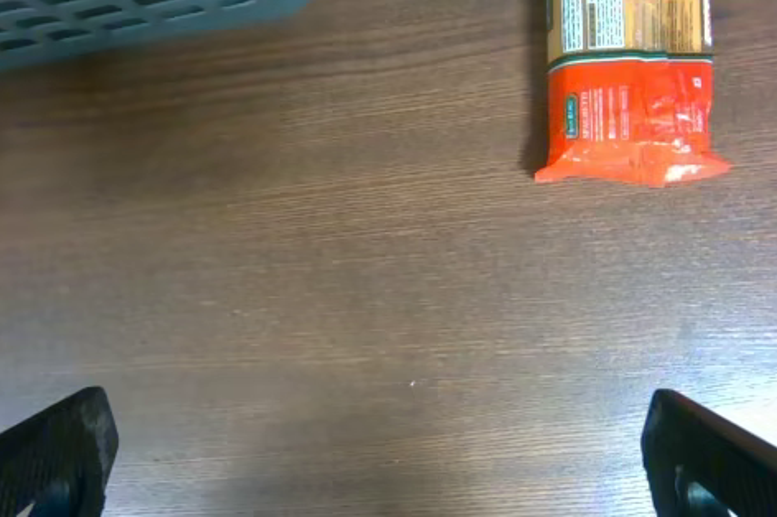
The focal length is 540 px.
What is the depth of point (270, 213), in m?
0.347
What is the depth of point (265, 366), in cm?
34.1
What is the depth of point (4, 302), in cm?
37.5
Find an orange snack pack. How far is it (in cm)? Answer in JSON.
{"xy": [628, 17], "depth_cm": 28.8}
